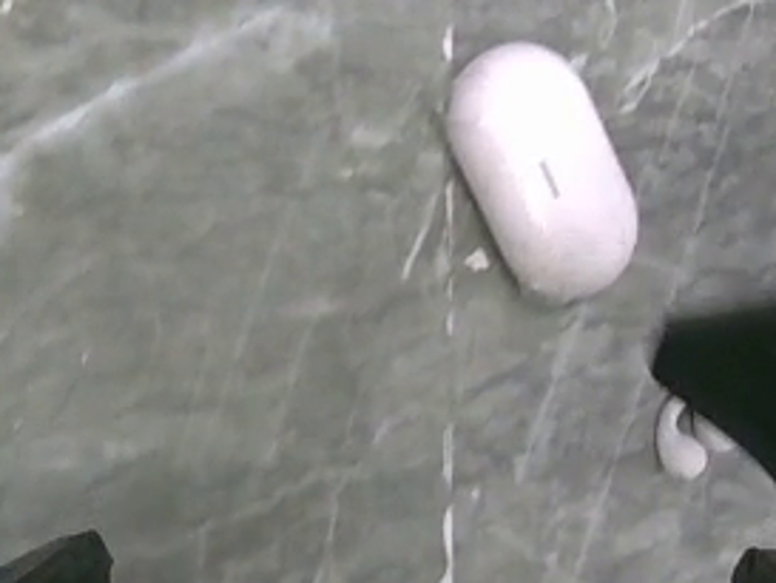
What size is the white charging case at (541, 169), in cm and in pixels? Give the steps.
True size ≈ 6.6 cm
Edges: (487, 52), (599, 291)
Apparent size = √((599 − 487)² + (291 − 52)²) = 264 px
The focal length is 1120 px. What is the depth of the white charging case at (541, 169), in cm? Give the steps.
Depth = focal length × true size / apparent size = 1120 × 6.6 / 264 = 28.0 cm
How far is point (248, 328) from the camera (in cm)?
26.4
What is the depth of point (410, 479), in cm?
28.7
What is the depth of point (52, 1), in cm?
23.9
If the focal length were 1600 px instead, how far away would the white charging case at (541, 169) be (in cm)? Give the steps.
Depth = focal length × true size / apparent size = 1600 × 6.6 / 264 = 40.0 cm
